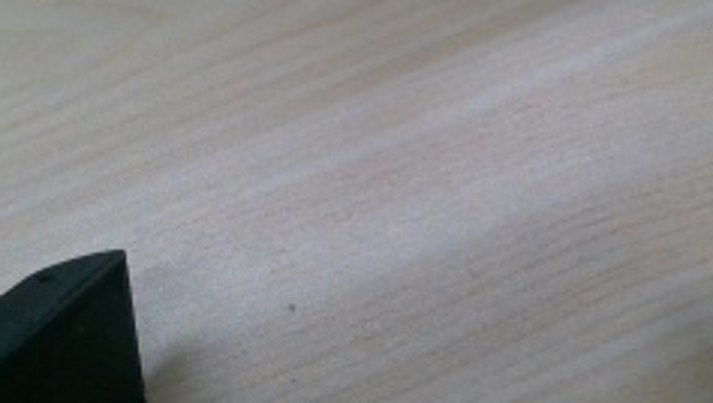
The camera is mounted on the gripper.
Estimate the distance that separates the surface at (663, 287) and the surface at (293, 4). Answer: ~0.117 m
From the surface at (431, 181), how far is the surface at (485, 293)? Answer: ~0.029 m
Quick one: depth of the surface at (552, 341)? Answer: ~0.128 m
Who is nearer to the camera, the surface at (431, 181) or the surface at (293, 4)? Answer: the surface at (431, 181)
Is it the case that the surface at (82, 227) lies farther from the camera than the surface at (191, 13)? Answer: no
